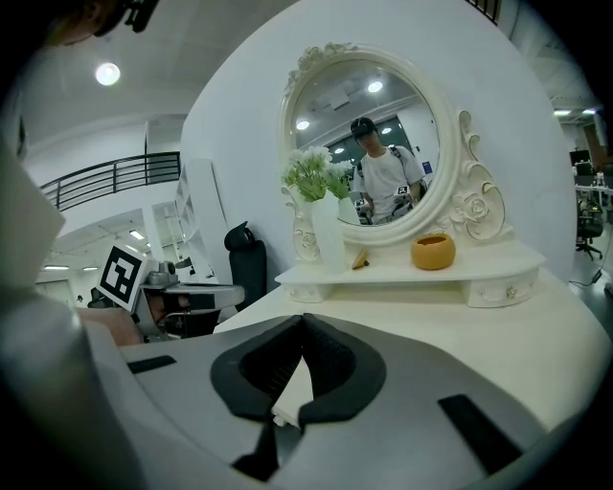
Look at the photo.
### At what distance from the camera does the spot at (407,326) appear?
Maybe 23.4 cm.

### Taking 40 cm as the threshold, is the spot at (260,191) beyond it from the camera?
yes

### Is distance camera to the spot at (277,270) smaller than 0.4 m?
no

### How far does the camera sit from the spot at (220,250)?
About 113.9 cm.

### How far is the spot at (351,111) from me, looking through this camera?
Maybe 35.8 cm.

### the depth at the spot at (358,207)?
Close to 45.8 cm.

